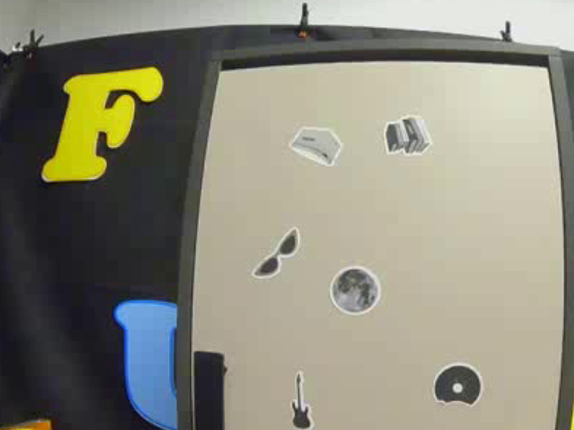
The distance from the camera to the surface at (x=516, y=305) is 359 mm.
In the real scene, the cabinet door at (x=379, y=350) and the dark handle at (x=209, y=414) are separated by 181 mm, point to point.
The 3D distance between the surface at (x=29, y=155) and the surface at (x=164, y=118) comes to 383 mm.
